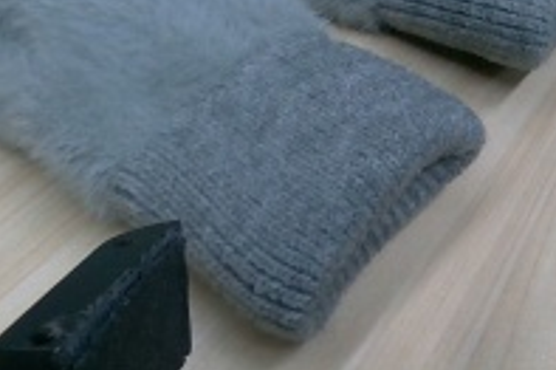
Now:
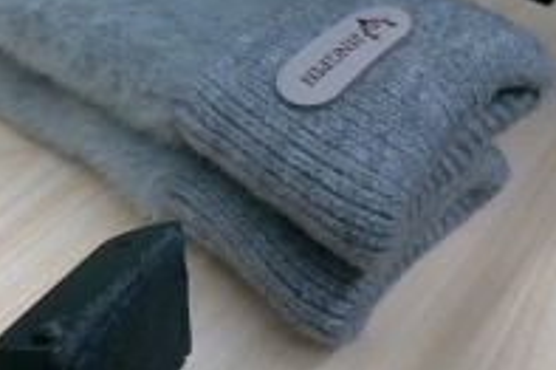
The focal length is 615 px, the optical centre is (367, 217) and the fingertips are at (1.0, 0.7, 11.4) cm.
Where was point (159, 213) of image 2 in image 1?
[105, 209]
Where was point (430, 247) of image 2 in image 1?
[402, 225]
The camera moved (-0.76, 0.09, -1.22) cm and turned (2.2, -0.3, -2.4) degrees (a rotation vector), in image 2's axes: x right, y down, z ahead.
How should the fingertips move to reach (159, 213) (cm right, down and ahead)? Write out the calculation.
Same point in image 1: (105, 209)
Lens distortion: small
Without the rotation = (105, 209) rotated by (-2.2, 0.3, 2.4) degrees = (109, 222)
Shift in x = 109 − 159 = -50 px
Pixels from centre = 109 − 367 = -258 px
Depth = (focal length × move right − pixels from centre × move ahead) ÷ shift = (615 × (-0.76) − (-258) × (-1.22)) ÷ (-50) = (-467.4 − 314.76) ÷ (-50) = -782.16 ÷ (-50) = 15.6 cm
Right of the camera = (x − centre x) × depth ÷ focal length = (159 − 367) × 15.6 ÷ 615 = -5.3 cm
Down from the camera = (y − centre y) × depth ÷ focal length = (213 − 217) × 15.6 ÷ 615 = -0.1 cm
From the fingertips = (right, down, depth) − fingertips = (-5.3, -0.1, 15.6) − (1.0, 0.7, 11.4) = (-6.3, -0.8, 4.2) cm
Would closing now pinch that exact spot? no
